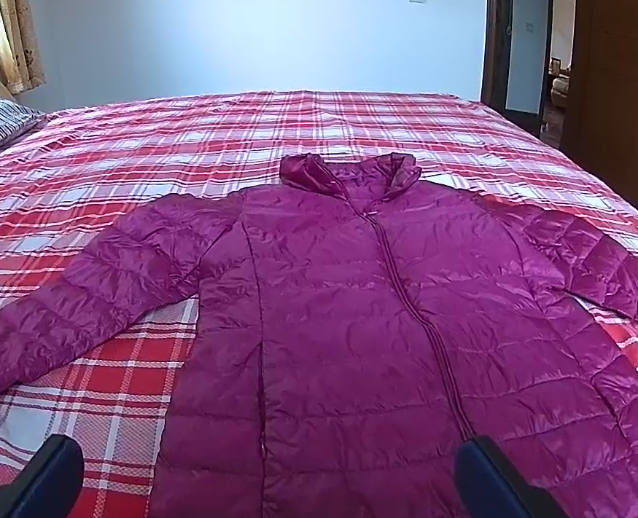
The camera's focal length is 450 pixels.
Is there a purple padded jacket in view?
Yes.
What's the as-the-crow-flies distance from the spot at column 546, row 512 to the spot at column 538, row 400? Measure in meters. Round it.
0.29
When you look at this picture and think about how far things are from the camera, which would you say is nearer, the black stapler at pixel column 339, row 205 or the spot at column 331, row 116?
Can't see any black stapler.
